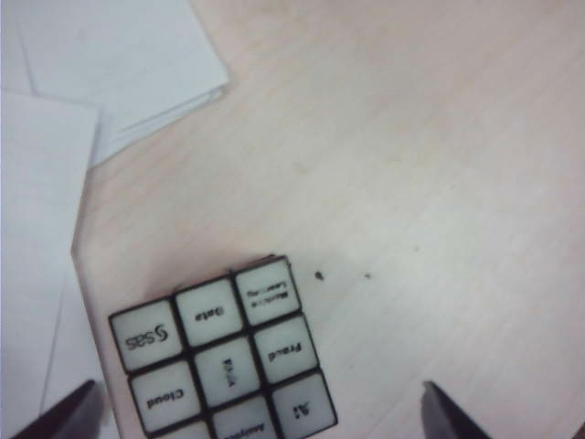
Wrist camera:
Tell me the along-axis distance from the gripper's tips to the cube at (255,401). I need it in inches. 0.8 in
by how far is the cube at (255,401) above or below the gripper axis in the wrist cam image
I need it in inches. down 1.3 in
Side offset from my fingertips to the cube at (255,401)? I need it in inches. left 0.2 in
